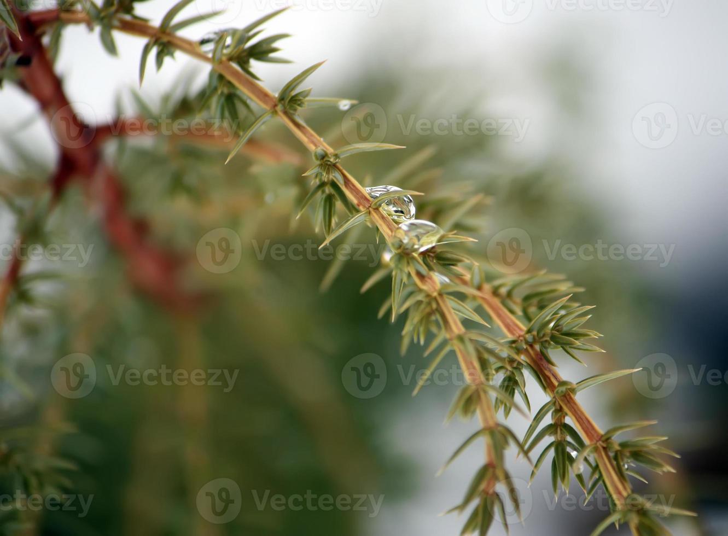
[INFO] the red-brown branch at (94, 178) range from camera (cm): 10.0
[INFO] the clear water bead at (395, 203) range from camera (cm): 7.6
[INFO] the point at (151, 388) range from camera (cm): 14.0
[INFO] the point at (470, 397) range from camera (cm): 7.1
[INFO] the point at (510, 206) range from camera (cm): 11.9
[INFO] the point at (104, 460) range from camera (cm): 13.8
